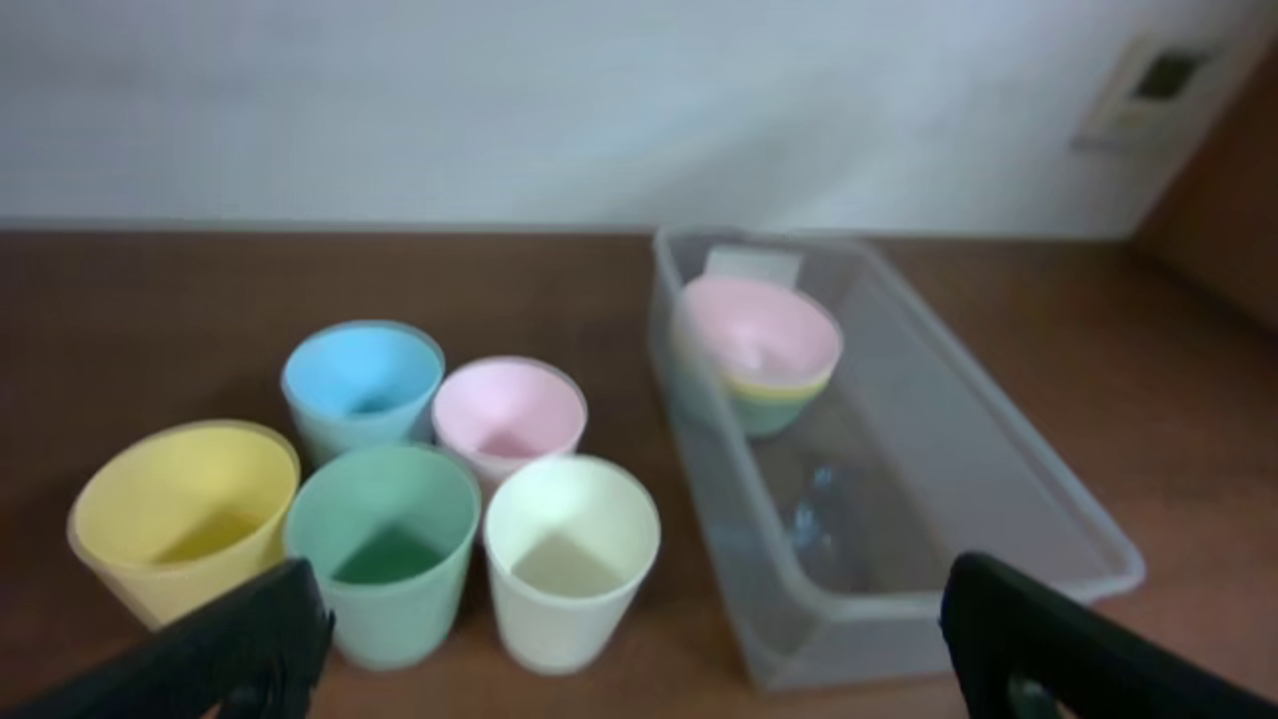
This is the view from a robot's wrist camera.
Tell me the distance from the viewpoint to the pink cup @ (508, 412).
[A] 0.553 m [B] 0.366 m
[B]
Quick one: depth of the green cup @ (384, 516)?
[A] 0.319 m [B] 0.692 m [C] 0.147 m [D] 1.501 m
[A]
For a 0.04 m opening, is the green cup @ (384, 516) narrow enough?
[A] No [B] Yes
[A]
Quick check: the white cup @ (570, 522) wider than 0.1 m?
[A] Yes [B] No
[B]
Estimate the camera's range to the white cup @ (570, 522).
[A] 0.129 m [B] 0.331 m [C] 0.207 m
[B]
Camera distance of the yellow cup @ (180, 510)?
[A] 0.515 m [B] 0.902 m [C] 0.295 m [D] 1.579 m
[C]
